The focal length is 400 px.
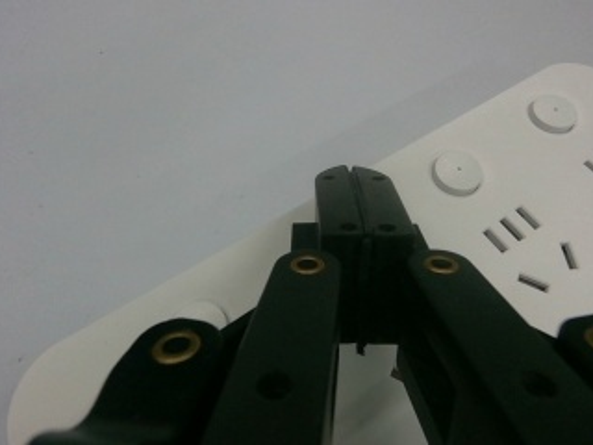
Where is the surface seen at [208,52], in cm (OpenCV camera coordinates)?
(-4.3, -8.3, 19.8)

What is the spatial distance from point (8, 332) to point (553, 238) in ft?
0.562

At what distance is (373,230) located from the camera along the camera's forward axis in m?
0.084

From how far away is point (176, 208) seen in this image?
0.156m

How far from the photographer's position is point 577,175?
11.6 cm

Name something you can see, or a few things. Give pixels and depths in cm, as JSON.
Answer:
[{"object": "power strip", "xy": [523, 214], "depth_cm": 11.1}, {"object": "round button", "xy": [456, 171], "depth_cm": 11.7}]

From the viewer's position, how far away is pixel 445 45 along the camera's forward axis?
193mm

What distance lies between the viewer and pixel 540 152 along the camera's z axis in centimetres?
12.1

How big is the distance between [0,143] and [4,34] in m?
0.076

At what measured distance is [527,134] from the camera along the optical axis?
0.409 ft

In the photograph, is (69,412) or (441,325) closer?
(441,325)

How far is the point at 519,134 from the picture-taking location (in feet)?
0.410

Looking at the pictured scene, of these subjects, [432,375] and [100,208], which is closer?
[432,375]

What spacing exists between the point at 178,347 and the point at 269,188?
10.0 centimetres

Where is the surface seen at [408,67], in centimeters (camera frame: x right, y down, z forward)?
(5.3, -7.3, 18.7)

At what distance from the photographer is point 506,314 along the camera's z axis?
0.205ft

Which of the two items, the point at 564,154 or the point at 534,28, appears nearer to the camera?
the point at 564,154

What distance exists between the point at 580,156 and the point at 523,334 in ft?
0.295
